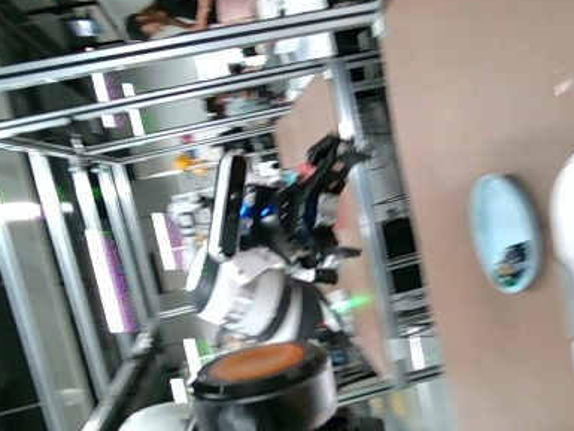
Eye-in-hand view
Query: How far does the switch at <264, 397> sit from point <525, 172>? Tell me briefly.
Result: Between point <525, 172> and the switch at <264, 397>, the distance is 75 centimeters.
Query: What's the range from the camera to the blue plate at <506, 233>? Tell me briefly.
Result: The blue plate at <506, 233> sits 86 centimeters from the camera.
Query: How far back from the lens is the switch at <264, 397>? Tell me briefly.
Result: The distance between the lens and the switch at <264, 397> is 13 centimeters.
